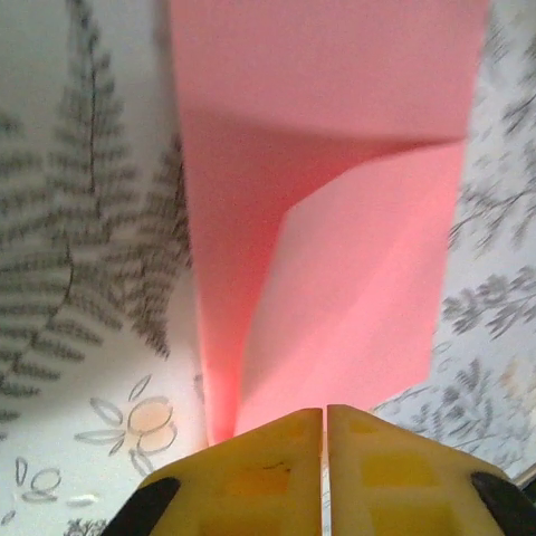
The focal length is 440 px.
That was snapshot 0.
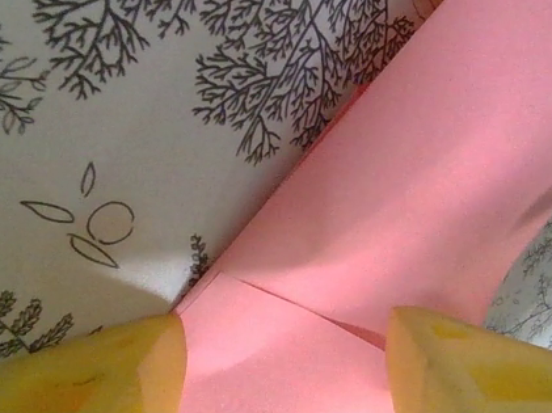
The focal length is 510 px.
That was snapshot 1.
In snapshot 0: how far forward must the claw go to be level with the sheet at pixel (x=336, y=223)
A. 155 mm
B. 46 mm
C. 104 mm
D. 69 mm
B
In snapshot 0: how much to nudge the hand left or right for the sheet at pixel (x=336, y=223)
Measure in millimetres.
right 3 mm
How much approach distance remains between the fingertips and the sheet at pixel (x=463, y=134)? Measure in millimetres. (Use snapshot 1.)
33 mm
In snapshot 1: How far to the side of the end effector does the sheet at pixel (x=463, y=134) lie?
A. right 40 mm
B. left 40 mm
A
